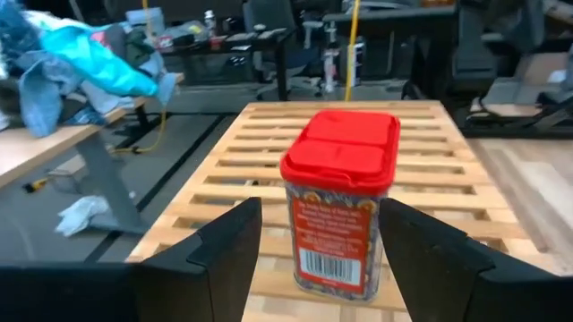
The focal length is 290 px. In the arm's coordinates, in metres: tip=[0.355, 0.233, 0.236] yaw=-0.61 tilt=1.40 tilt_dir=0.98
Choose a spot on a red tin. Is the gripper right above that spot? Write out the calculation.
Red tin: pixel (340, 215)
Going straight down, the gripper lands: below the image
Error right in the image ≈ 0.010 m
Error up in the image ≈ 0.012 m
Image right, in the arm's axes = (cos(yaw), sin(yaw)) = (cos(-0.61), sin(-0.61)) = (0.820, -0.573)
Image up, in the arm's axes = (-sin(yaw), cos(yaw)) = (0.573, 0.820)
Move = error right × image right + error up × image up = 0.010 × (0.820, -0.573) + 0.012 × (0.573, 0.820) = (0.015, 0.004) m
Target = tip + move = (0.355, 0.233) + (0.015, 0.004) = (0.370, 0.237) m
Length of the move = √(0.015² + 0.004²) = 0.016 m
Lined up (within 0.02 m)? 0.016 < 0.02, so yes
